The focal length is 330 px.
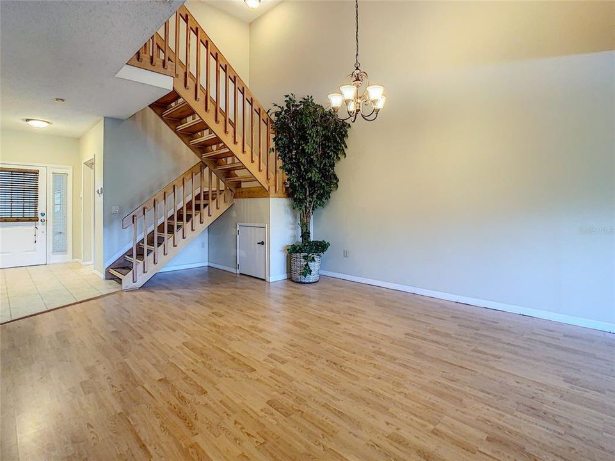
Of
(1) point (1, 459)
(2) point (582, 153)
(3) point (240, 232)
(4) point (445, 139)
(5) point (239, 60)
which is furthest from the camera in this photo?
(5) point (239, 60)

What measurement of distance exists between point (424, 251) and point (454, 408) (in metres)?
2.82

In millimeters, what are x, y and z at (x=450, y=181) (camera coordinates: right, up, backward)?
(1902, 653, -4379)

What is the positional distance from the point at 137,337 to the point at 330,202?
369 centimetres

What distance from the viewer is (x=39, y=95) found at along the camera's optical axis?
14.0 ft

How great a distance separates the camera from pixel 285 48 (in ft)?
21.4

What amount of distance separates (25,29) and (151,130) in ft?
11.4

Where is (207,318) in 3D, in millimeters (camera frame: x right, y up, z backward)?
(-1124, -991, -3699)

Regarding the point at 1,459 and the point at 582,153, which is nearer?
the point at 1,459

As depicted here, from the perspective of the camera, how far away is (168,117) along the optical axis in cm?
505

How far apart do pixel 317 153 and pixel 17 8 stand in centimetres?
367

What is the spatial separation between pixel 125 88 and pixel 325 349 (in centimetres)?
385

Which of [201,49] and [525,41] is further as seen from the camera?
[201,49]

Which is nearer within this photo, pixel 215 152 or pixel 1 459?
pixel 1 459

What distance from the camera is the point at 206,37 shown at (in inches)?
169

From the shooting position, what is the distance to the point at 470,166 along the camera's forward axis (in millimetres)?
4199

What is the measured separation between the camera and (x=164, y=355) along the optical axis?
277 centimetres

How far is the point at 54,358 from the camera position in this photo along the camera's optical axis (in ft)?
8.89

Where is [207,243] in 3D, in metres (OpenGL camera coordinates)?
(-2.13, -0.28, -6.97)

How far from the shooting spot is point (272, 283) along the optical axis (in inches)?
210

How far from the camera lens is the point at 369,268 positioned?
5.33 meters

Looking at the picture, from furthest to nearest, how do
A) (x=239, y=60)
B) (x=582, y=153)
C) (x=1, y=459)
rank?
1. (x=239, y=60)
2. (x=582, y=153)
3. (x=1, y=459)

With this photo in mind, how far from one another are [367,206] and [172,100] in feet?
10.7
